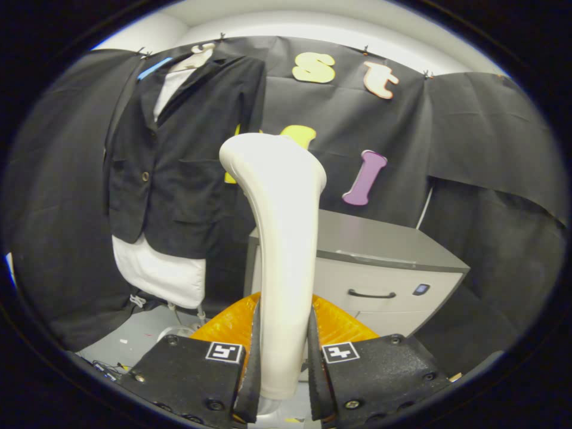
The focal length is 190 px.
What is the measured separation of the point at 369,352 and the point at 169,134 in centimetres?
51.2

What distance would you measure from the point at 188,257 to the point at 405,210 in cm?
93.6

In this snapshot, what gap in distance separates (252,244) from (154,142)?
1.207 ft

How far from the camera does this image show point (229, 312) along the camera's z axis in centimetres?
10.1

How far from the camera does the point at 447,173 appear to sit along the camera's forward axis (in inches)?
23.27

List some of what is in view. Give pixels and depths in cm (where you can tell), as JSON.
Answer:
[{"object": "dark jacket", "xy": [181, 161], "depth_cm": 36.0}, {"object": "white garment steamer", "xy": [279, 238]}, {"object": "grey cabinet", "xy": [377, 262], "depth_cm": 33.1}]

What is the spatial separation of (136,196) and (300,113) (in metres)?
0.708

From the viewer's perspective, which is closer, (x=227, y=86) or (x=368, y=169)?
(x=227, y=86)

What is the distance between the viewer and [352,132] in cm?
75.8

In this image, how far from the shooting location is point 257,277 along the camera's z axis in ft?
1.230

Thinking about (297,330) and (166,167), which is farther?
(166,167)

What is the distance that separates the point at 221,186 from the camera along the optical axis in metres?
0.400

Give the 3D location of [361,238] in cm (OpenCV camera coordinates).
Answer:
(17.5, 6.5, 42.1)

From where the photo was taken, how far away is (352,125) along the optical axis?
2.434 ft

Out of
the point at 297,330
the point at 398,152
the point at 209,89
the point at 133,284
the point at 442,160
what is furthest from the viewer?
the point at 398,152

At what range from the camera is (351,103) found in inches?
27.56

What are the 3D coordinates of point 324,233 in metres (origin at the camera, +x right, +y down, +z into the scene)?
(0.087, 0.049, 0.423)

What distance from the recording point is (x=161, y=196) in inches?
14.77
